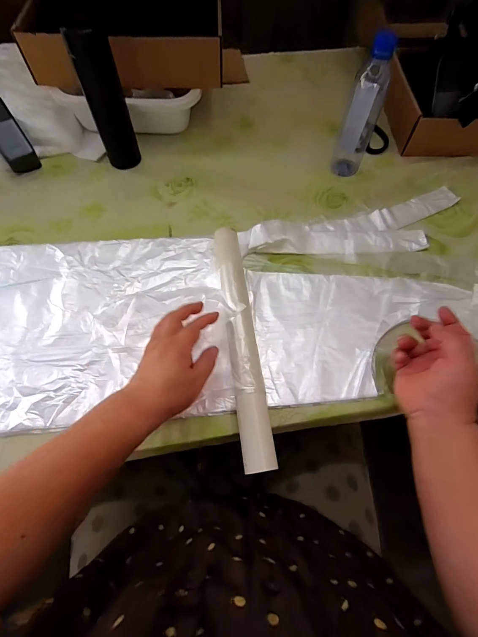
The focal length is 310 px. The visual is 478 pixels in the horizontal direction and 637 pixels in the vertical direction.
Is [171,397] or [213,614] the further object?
[171,397]

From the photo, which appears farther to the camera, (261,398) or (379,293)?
(379,293)

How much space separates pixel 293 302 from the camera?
489mm

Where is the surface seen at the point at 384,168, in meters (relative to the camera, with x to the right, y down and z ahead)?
(0.292, -0.299, 0.627)

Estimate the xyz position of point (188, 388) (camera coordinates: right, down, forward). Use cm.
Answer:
(-5.8, 8.1, 35.9)

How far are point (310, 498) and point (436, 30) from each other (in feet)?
2.938

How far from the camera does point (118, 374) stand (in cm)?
43.6

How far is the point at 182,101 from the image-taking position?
24.44 inches

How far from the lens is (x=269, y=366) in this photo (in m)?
0.445

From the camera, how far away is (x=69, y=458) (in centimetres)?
28.7

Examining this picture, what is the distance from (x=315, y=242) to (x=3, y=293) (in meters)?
0.513

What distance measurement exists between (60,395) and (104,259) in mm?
225

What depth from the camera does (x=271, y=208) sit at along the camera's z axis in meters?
0.586

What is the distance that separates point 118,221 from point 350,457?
0.572m

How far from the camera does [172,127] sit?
0.657 meters

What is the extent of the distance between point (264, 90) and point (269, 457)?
2.673 ft

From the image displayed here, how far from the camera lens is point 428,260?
20.69 inches

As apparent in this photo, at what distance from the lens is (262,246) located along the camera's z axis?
52.3 centimetres

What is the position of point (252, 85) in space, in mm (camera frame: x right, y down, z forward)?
(33, -573, 769)

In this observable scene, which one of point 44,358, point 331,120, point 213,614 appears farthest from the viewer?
point 331,120

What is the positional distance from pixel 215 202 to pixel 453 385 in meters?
0.477

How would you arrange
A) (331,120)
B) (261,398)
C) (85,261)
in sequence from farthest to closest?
(331,120), (85,261), (261,398)

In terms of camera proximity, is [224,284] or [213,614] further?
[224,284]
